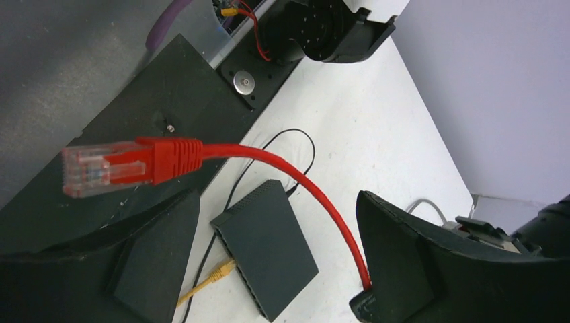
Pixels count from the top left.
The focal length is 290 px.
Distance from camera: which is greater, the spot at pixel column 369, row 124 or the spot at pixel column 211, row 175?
The spot at pixel column 369, row 124

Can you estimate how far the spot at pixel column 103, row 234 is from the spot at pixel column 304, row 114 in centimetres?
36.9 centimetres

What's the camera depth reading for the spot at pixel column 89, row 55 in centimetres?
26.5 centimetres

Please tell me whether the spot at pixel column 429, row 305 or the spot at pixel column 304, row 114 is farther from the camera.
The spot at pixel column 304, row 114

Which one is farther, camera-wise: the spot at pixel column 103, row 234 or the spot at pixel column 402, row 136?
The spot at pixel column 402, row 136

